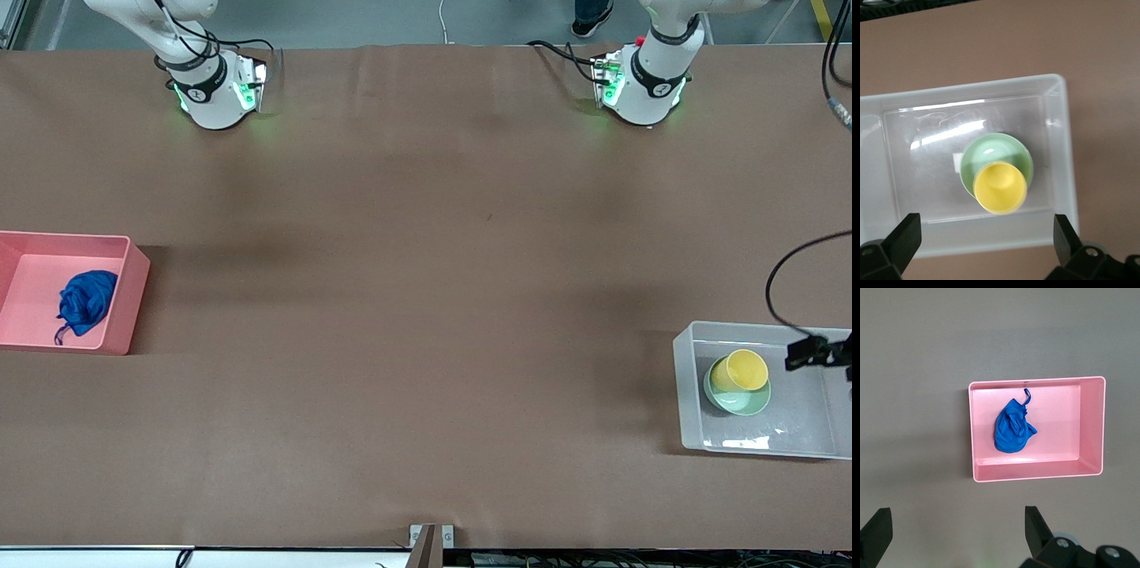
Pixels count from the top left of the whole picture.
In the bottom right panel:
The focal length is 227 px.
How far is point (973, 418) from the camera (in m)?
0.620
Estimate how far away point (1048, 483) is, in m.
0.647
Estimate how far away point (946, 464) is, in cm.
63.4
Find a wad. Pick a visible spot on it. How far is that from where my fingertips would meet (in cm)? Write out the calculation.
Where the fingertips would meet: pixel (958, 511), depth ≈ 16.4 cm
Wad: pixel (1013, 431), depth ≈ 58.4 cm
Forward = object depth - fingertip depth = 58.4 - 16.4 = 42.0 cm
Right of the fingertips ≈ 11.5 cm
Down from the fingertips ≈ -5.4 cm
Total distance = √(forward² + right² + down²) = √(42.0² + 11.5² + (-5.4)²) = 43.9 cm
